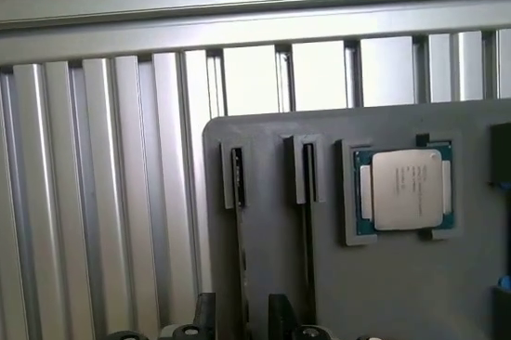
Question: From this photo, how wide is the processor chip at x=406, y=177?
Answer: ~0.038 m

Question: Find the depth of the processor chip at x=406, y=177.
Answer: ~0.192 m

